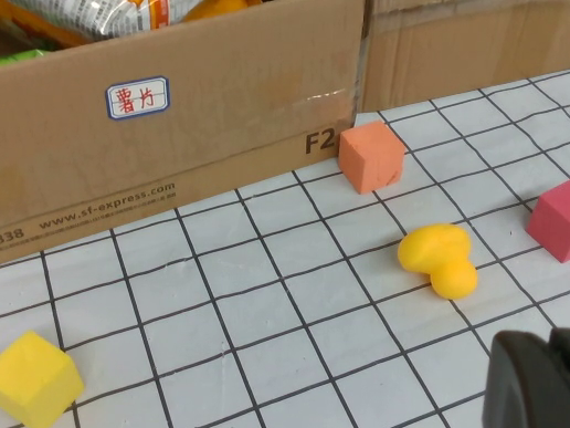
If I'm looking through this camera, how far away is the wide box at (151, 157) in cm? A rough figure will do.
=> About 45cm from the camera.
If I'm looking through this camera, how far away is the point at (198, 279) in cm? A rough figure will do.
=> About 45cm from the camera.
If I'm looking through this camera, how far away is the point at (477, 6) in cm? A rough figure will do.
=> About 52cm from the camera.
If I'm looking through this camera, how far away is the point at (46, 352) in cm? A rough figure will do.
=> About 36cm from the camera.
If I'm looking through this camera, how far away is the point at (31, 34) in cm? A rough figure will do.
=> About 41cm from the camera.
If I'm looking through this camera, how far away is the point at (443, 334) in cm? A rough figure will do.
=> About 43cm from the camera.
What's the camera depth reading for the point at (472, 69) in cm? A rough figure will do.
=> The depth is 57cm.
How far is the point at (356, 72) from me, looking through this camera in cm? A rough figure will do.
=> About 48cm from the camera.
